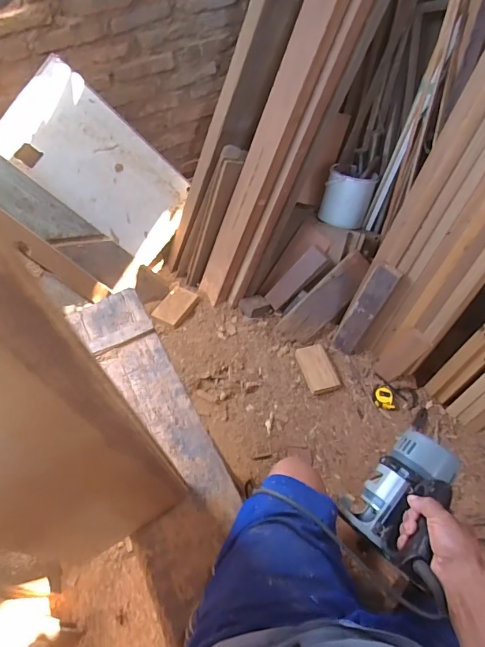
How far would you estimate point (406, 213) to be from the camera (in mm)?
1176

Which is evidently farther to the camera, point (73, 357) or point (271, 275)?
point (271, 275)

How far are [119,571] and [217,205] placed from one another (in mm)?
1148

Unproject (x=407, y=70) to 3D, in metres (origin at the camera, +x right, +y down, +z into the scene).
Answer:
(0.531, -0.812, 1.343)

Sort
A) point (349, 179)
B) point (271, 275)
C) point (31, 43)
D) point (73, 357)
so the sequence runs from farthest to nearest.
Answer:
point (271, 275) > point (349, 179) > point (31, 43) > point (73, 357)

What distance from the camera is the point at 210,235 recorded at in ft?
5.092

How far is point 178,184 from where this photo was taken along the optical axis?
1.590 m

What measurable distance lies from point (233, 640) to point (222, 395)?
94.8 cm

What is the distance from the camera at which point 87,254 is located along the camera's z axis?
1.401m

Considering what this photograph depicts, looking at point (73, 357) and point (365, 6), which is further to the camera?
point (365, 6)

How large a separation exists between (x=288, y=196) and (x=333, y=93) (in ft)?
1.033

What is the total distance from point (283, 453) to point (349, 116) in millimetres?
1176

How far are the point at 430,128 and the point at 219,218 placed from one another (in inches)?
28.36

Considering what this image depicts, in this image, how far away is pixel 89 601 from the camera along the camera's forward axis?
1.016m

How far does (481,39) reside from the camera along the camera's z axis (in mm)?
1027

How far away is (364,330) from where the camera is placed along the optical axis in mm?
1392

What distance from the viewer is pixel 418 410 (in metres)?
1.369

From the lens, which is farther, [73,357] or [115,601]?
[115,601]

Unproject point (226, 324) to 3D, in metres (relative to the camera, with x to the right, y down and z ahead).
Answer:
(-0.061, 0.003, 1.549)

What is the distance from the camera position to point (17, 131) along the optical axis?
1253 millimetres

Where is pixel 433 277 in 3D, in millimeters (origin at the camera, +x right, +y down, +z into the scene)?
(549, -132, 1200)

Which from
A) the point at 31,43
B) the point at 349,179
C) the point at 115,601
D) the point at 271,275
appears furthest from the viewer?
the point at 271,275

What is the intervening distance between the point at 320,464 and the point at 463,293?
656mm
